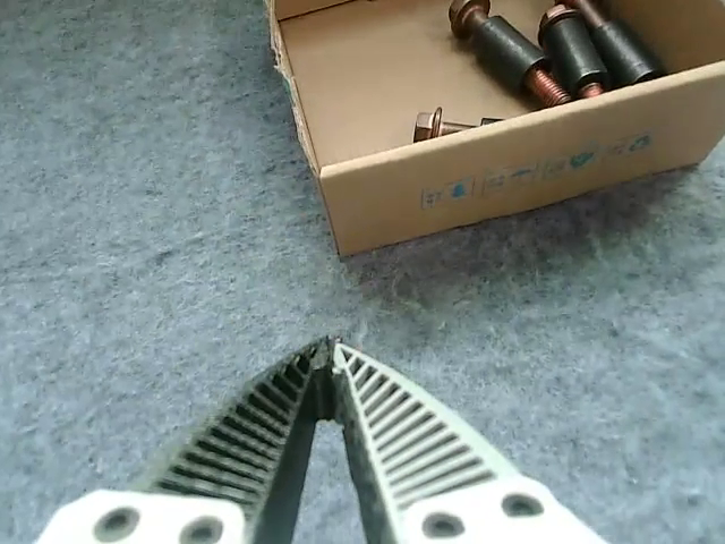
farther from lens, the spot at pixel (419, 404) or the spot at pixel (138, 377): spot at pixel (138, 377)
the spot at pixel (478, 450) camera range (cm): 9
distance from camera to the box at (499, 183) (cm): 18
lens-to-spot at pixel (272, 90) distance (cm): 25
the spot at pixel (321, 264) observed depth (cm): 20
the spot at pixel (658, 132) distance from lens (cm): 18
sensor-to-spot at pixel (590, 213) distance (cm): 20
